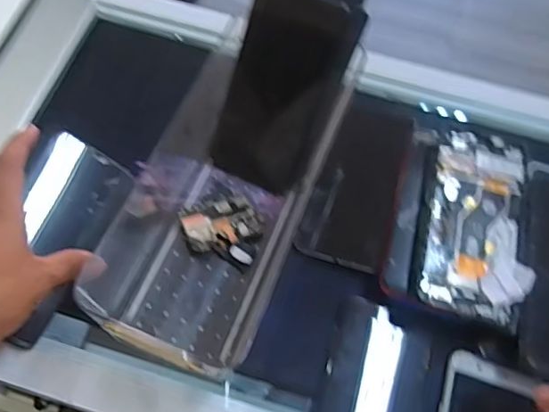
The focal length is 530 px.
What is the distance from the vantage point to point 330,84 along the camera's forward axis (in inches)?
16.40

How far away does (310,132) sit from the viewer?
43.2 cm

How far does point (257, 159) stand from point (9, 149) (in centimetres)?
19.6

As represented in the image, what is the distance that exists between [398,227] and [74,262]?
0.818 feet

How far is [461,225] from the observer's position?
421 mm

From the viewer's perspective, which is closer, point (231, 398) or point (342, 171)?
point (231, 398)

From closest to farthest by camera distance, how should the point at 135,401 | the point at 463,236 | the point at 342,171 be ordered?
the point at 135,401 < the point at 463,236 < the point at 342,171

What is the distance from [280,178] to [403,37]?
61.20 inches

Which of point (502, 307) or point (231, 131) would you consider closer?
point (502, 307)

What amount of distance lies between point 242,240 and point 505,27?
187.7 centimetres

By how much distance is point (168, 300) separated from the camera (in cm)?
40.6

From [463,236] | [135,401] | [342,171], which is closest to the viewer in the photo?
[135,401]

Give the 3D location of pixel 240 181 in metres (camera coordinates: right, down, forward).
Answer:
(-0.031, -0.021, 0.466)

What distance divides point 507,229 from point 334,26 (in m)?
0.20

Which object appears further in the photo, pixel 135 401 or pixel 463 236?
pixel 463 236

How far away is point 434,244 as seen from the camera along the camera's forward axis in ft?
1.34

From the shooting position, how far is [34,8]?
1.653ft

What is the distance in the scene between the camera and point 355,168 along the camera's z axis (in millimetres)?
465

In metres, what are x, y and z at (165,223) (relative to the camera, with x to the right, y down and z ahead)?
(-0.091, 0.015, 0.433)

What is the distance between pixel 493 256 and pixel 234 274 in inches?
7.66

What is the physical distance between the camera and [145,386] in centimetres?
38.4

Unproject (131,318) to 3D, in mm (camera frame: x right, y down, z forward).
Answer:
(-109, 86, 395)

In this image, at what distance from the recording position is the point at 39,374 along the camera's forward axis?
37.0cm
